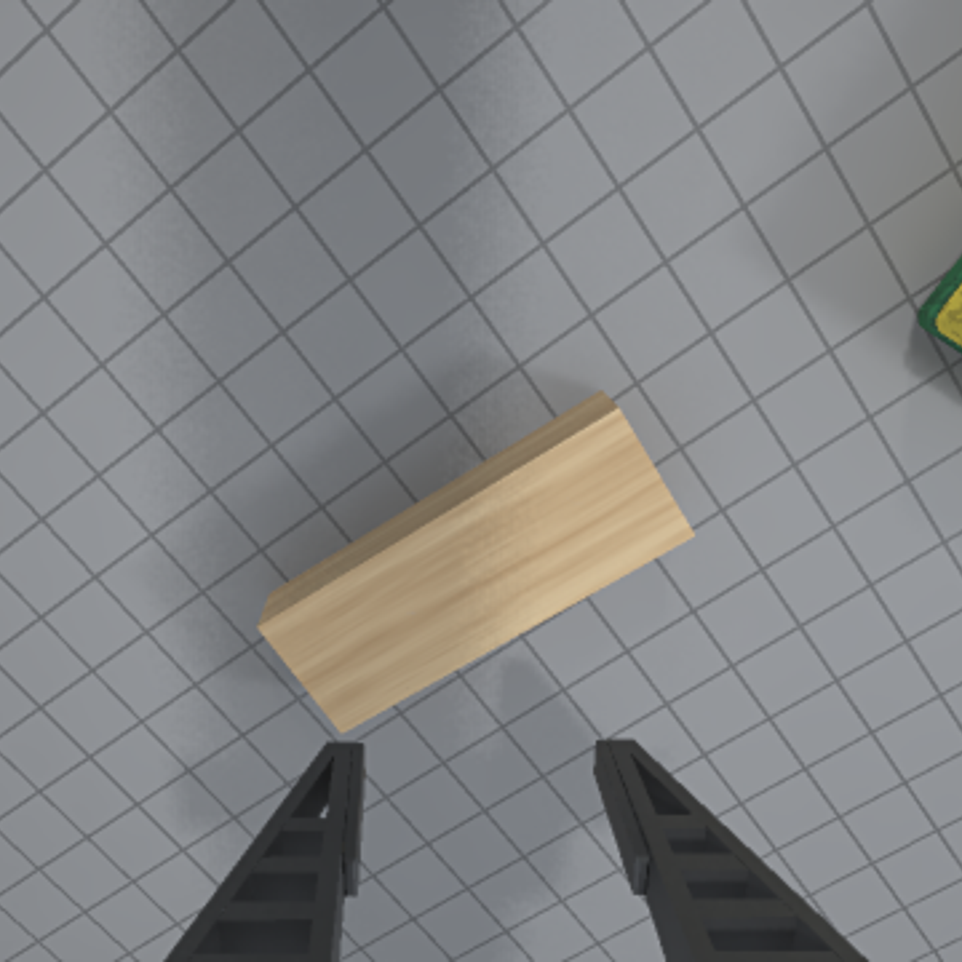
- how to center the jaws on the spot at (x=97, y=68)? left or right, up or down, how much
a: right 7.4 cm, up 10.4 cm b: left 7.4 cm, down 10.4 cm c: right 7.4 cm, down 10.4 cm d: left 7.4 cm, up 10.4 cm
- d
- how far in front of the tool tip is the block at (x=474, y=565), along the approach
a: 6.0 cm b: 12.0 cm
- a
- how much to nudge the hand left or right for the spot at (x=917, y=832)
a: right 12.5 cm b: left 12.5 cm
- a
